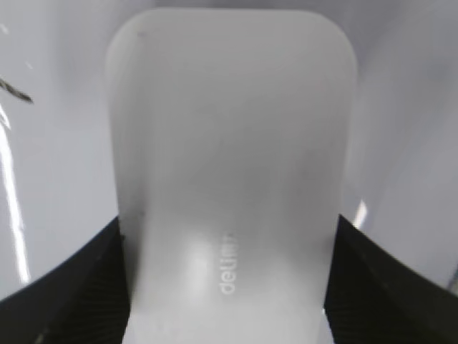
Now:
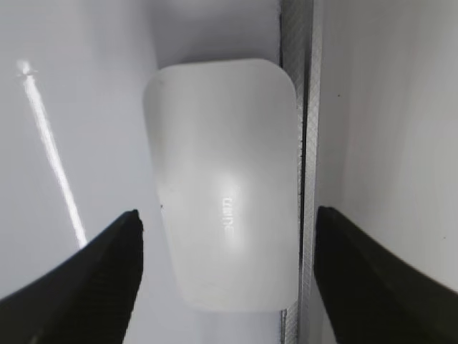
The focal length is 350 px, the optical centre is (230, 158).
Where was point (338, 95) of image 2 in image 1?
out of view
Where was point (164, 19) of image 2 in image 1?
out of view
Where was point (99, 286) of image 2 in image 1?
on the gripper
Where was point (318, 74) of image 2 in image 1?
out of view
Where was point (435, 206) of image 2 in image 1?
out of view
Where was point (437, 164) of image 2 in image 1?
out of view
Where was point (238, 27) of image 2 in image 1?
out of view
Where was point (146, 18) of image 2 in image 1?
out of view
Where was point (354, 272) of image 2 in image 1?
on the gripper
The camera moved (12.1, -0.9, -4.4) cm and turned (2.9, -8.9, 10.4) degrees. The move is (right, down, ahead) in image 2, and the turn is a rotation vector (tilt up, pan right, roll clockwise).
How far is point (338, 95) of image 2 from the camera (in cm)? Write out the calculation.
Same point in image 1: out of view, so can't triangulate
Estimated depth ≈ 18.4 cm
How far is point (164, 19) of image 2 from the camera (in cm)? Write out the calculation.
Same point in image 1: out of view, so can't triangulate
Estimated depth ≈ 17.1 cm
